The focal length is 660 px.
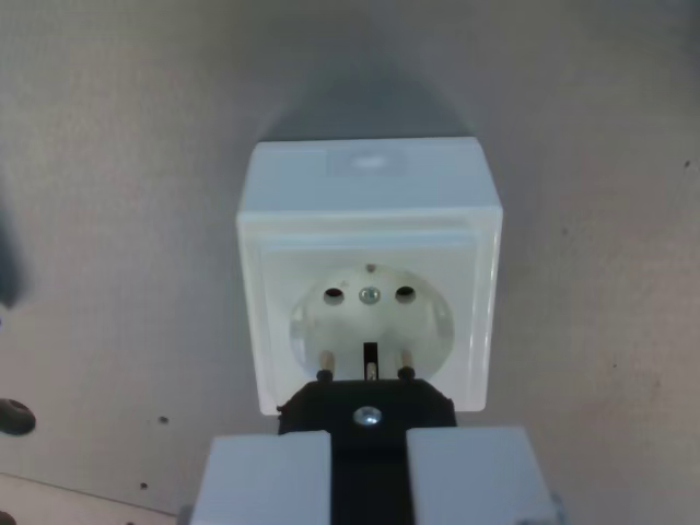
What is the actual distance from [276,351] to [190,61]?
81mm

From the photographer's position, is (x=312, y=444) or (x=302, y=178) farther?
(x=302, y=178)

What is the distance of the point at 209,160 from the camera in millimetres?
192

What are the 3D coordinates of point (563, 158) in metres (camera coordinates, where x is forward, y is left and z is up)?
(0.191, -0.060, 0.032)

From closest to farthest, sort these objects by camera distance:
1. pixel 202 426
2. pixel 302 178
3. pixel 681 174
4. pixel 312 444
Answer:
1. pixel 312 444
2. pixel 302 178
3. pixel 681 174
4. pixel 202 426

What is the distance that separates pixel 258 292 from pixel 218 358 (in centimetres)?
8.1

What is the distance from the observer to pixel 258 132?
7.39 inches

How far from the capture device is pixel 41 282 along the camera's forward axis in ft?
0.700

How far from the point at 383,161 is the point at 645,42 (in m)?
0.076

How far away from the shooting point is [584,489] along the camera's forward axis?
10.26 inches

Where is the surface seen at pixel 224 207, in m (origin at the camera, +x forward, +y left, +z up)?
(0.200, 0.039, 0.018)

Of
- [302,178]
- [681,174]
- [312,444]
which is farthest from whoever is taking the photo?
[681,174]

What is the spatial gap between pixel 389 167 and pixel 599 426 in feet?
0.451

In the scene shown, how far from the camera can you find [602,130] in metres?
0.187

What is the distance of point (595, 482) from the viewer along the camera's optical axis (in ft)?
0.849

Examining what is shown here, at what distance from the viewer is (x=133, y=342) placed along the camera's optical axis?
22.5cm

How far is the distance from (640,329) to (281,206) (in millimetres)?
136

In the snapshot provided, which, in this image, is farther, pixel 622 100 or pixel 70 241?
pixel 70 241

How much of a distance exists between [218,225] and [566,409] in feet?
0.457

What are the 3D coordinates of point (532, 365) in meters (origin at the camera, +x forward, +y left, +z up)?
(0.230, -0.062, -0.034)

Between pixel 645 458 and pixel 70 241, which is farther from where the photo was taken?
pixel 645 458

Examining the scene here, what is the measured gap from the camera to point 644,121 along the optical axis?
7.32 inches

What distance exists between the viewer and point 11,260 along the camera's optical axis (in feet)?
0.688
